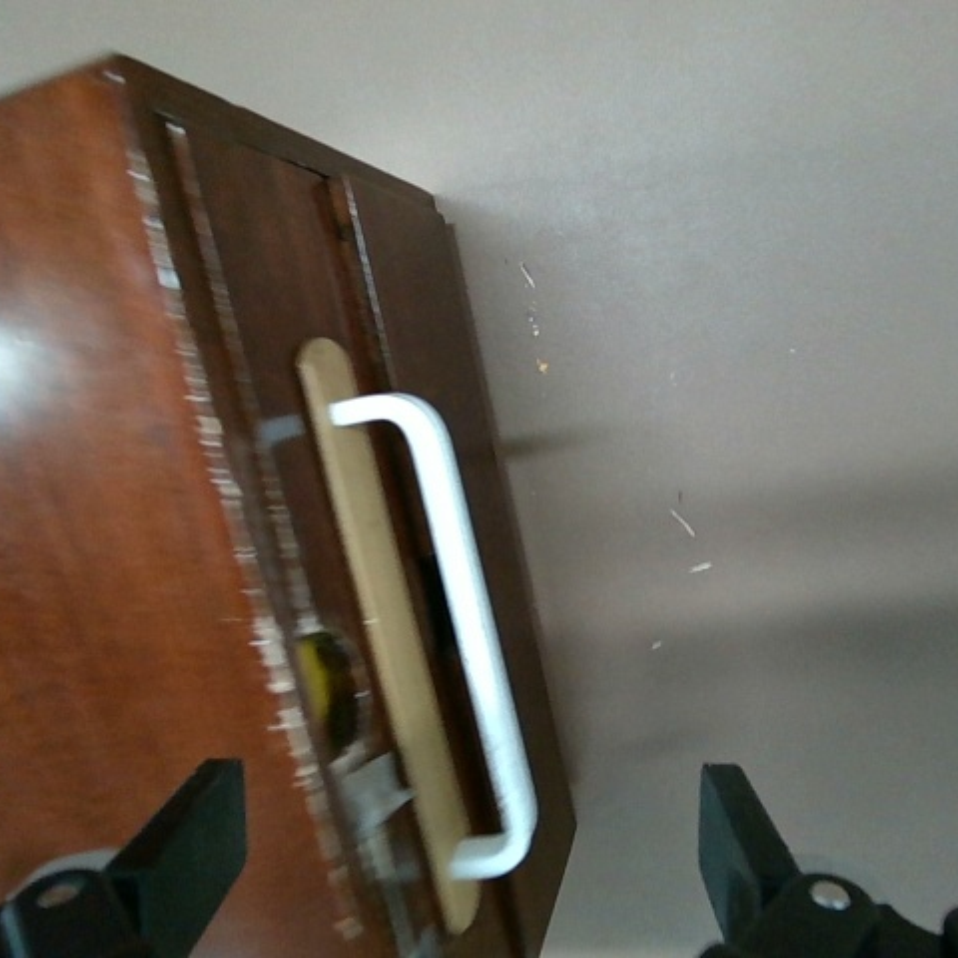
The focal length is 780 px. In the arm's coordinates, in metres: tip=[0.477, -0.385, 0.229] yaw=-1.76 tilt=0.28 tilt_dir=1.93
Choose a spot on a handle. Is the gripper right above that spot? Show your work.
Handle: at (483, 857)
Where the gripper would land: (614, 505)
Offset right in the picture: about -0.020 m
Offset up in the picture: about -0.075 m
Picture right, in the arm's axes = (cos(yaw), sin(yaw)) = (cos(-1.76), sin(-1.76)) = (-0.188, -0.982)
Picture up, in the arm's axes = (-sin(yaw), cos(yaw)) = (0.982, -0.188)
Move = offset right * picture right + offset up * picture up = -0.020 * (-0.188, -0.982) + (-0.075) * (0.982, -0.188) = (-0.070, 0.034) m
New position = tip + move = (0.477, -0.385) + (-0.070, 0.034) = (0.407, -0.351) m
Length of the move = sqrt((-0.070)^2 + 0.034^2) = 0.078 m
Lined up (within 0.02 m)? 0.078 >= 0.02, so no
